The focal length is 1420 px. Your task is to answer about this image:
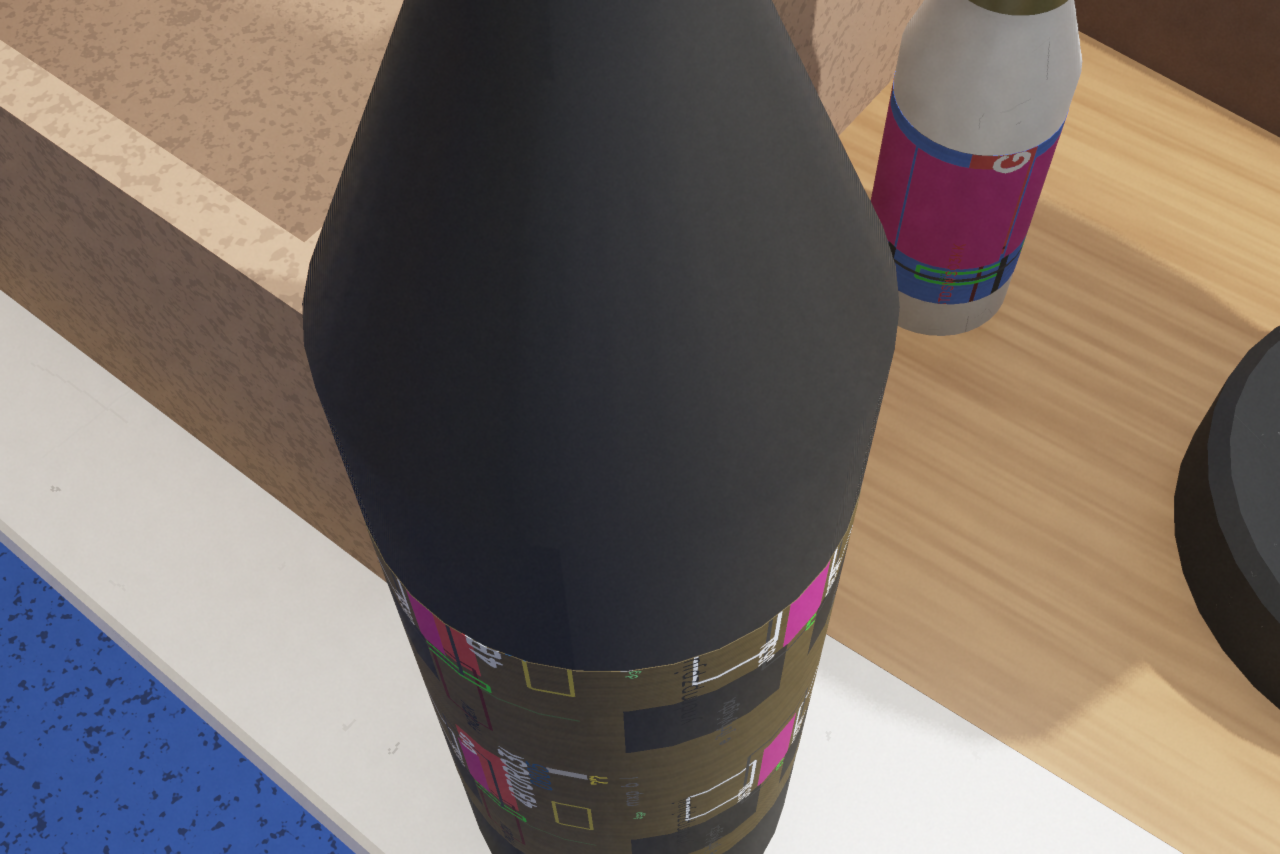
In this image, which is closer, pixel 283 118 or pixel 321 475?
pixel 321 475

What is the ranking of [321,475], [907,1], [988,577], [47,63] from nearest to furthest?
[321,475], [988,577], [907,1], [47,63]

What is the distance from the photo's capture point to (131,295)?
32.9cm

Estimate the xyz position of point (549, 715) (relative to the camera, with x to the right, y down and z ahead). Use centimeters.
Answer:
(-1.3, 4.2, 20.9)

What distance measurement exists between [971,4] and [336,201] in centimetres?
19.9

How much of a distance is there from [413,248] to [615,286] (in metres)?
0.02

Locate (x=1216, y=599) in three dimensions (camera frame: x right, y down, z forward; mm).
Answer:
(139, 42, 344)

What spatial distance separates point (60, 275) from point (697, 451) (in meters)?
0.26

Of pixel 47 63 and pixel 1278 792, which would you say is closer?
pixel 1278 792

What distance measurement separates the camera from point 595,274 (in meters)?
0.14

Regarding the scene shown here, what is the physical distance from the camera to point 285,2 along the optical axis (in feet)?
1.56

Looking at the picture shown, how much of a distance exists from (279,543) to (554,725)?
18.0 centimetres

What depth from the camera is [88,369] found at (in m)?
0.40

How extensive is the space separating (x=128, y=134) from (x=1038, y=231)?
261 millimetres

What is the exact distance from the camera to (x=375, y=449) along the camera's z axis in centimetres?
16.6

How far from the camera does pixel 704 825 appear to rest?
26.4 centimetres

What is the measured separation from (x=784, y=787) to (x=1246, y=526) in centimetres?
12.7

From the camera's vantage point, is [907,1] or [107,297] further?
[907,1]

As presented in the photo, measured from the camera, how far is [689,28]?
13.0 centimetres

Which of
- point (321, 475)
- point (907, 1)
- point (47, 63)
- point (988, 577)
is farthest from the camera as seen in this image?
point (47, 63)

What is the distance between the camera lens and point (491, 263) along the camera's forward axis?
14.3 centimetres

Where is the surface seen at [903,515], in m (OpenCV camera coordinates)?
(0.069, 0.023, 0.374)

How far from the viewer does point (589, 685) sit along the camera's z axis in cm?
19.7
